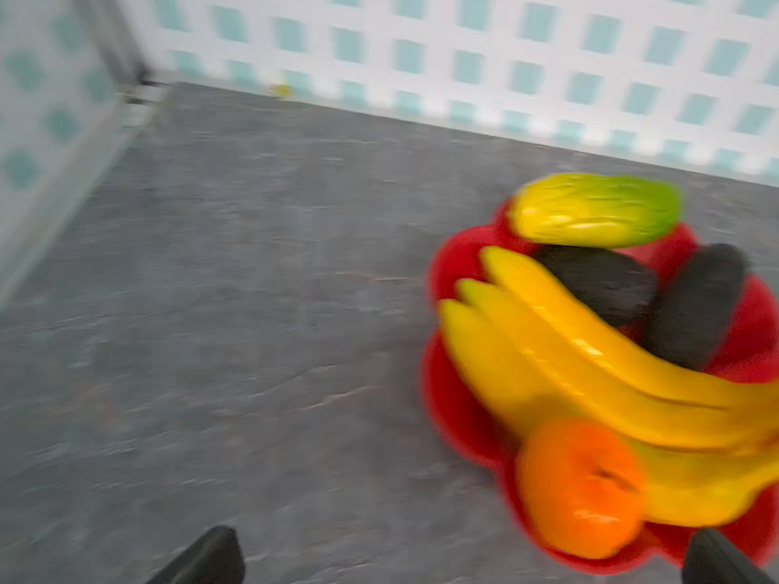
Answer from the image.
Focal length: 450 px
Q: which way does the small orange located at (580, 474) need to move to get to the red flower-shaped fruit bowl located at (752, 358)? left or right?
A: Right.
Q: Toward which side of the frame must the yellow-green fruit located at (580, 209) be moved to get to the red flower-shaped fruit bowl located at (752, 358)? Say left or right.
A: Right.
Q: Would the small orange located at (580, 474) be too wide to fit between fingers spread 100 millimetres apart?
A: No.
